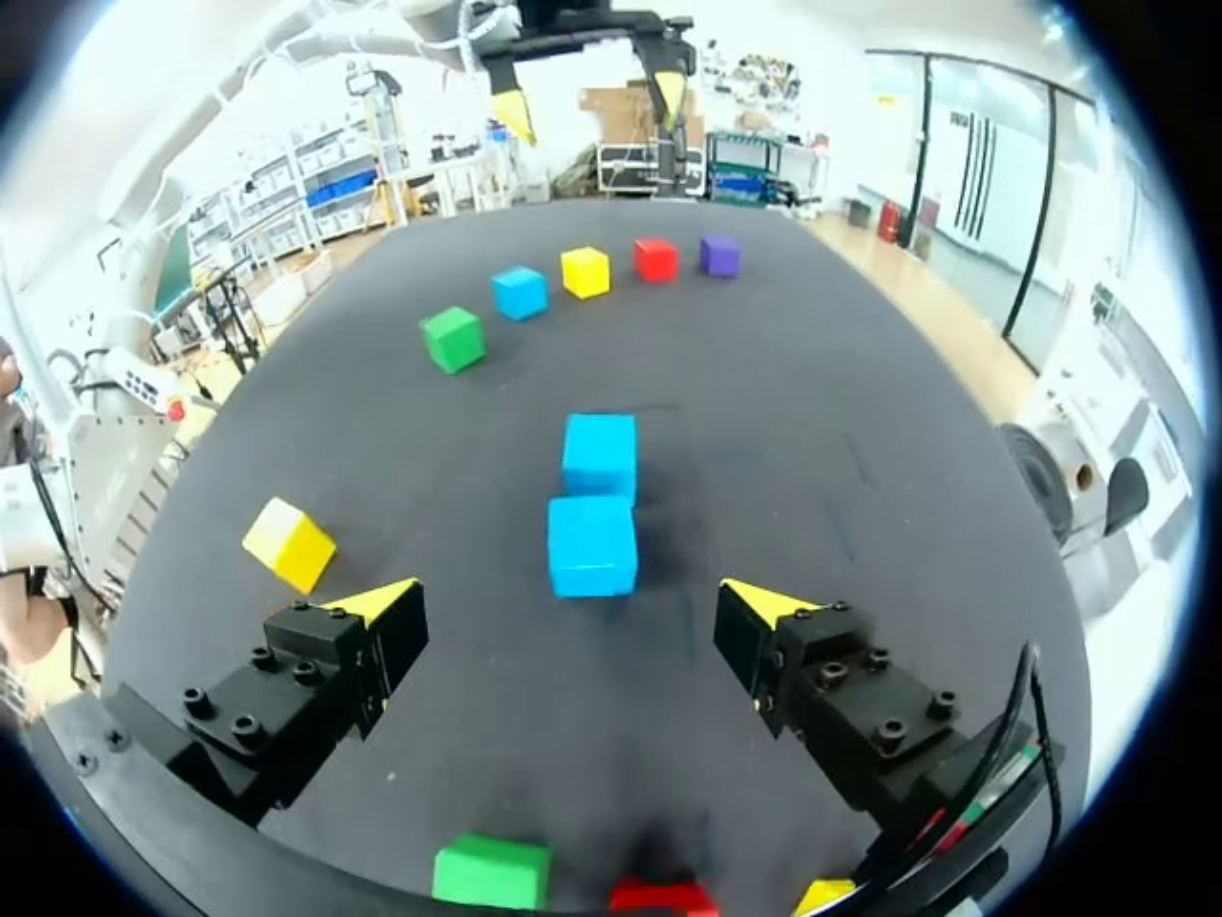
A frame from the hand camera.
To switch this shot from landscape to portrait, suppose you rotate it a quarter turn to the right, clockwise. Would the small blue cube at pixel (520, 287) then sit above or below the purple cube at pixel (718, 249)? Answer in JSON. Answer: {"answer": "above"}
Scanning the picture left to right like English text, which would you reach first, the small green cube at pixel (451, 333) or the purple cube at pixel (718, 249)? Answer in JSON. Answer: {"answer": "the small green cube"}
